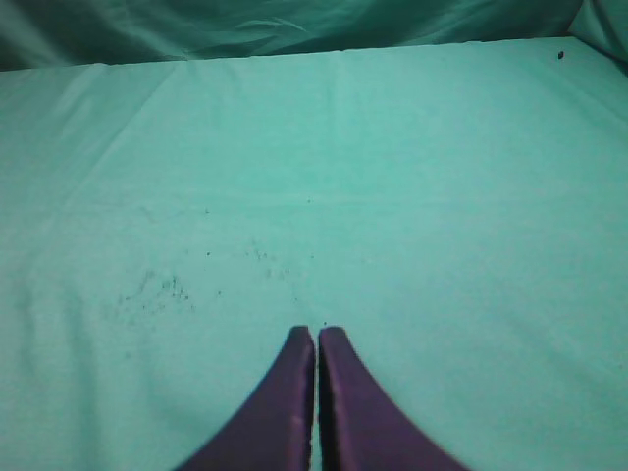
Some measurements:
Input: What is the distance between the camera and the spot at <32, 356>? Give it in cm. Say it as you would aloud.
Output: thirty centimetres
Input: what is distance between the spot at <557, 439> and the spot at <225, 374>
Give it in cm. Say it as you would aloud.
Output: seventeen centimetres
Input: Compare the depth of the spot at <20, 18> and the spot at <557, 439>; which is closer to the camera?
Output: the spot at <557, 439>
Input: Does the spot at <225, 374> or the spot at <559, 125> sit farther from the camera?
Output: the spot at <559, 125>
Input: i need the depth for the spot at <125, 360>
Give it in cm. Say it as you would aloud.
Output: twenty-nine centimetres
